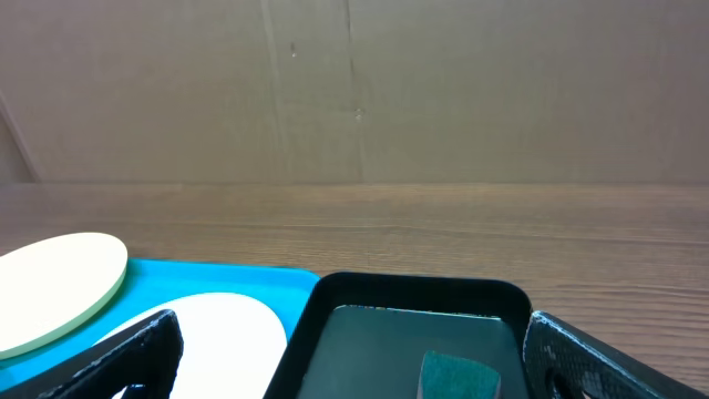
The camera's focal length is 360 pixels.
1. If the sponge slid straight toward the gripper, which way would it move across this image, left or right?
left
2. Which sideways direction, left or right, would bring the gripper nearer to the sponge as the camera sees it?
right
